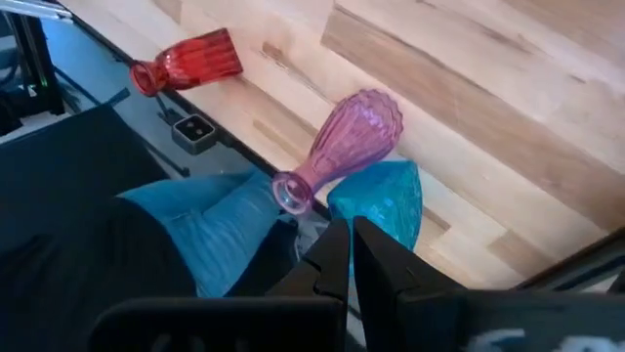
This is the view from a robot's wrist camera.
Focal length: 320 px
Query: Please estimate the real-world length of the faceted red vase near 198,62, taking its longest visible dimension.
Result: Probably 11.7 centimetres.
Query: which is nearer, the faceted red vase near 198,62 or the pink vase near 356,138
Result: Looks like the pink vase.
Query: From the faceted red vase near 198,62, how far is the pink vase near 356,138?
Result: The distance is about 19.7 centimetres.
